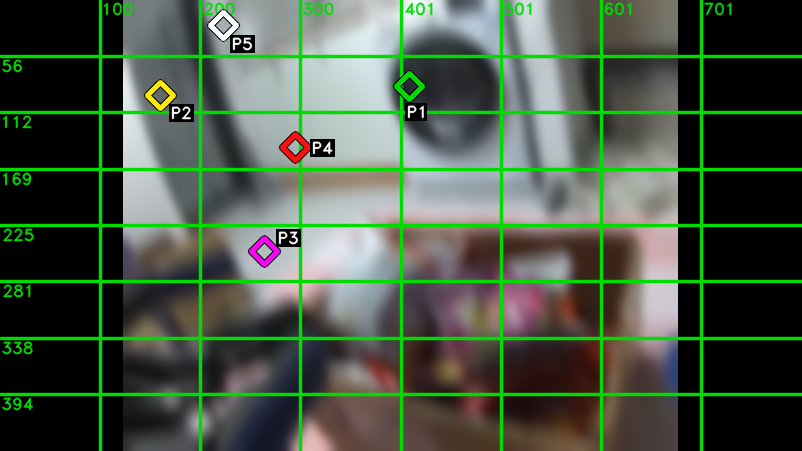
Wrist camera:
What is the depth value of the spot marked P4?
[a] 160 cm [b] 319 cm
[b]
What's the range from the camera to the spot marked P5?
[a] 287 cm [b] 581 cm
[a]
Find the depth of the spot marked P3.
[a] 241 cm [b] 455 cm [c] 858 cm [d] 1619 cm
[a]
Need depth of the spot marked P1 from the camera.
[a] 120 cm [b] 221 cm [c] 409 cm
[b]
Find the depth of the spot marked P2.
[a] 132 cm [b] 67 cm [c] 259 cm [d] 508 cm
[c]
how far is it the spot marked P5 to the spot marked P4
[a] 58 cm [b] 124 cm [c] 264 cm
[b]
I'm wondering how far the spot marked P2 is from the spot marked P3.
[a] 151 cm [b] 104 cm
[a]
